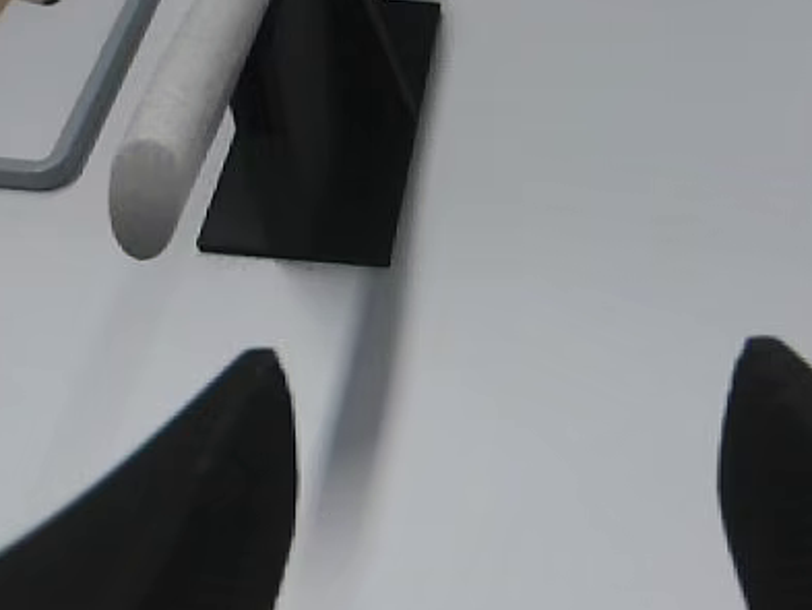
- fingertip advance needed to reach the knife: 16.7cm
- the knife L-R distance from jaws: left 8.3cm
